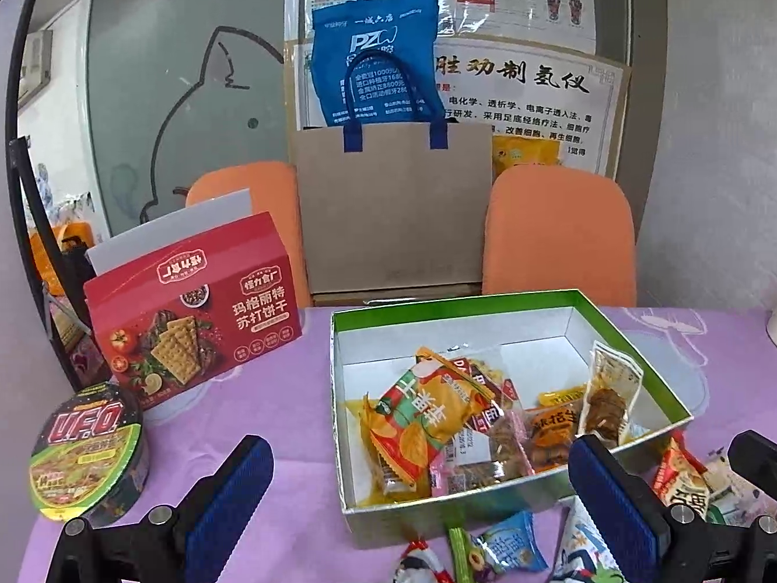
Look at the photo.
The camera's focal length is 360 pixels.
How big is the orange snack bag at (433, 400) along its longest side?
It's 8.3 centimetres long.
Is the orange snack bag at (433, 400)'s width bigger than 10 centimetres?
no
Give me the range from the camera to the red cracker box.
Close to 31.7 centimetres.
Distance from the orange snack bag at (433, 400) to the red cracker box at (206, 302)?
About 24.8 centimetres, straight-line.
